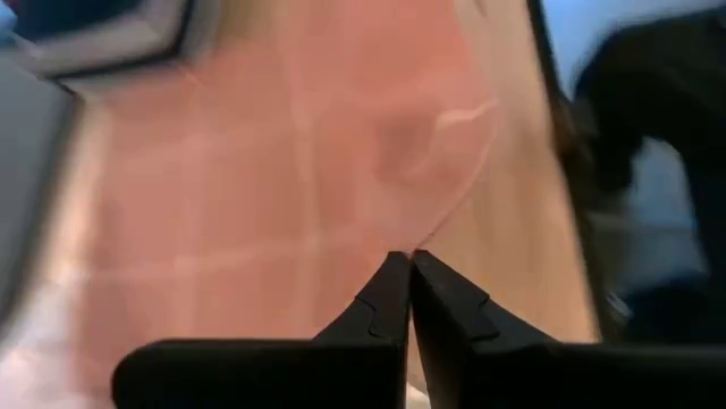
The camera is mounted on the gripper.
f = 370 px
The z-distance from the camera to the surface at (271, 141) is 0.496 m.
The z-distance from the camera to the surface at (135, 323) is 0.455 m.
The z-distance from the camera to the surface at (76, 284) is 0.488 m.
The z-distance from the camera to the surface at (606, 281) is 0.354 m.
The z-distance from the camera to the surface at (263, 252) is 0.446 m.
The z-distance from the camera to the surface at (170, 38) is 0.512 m.
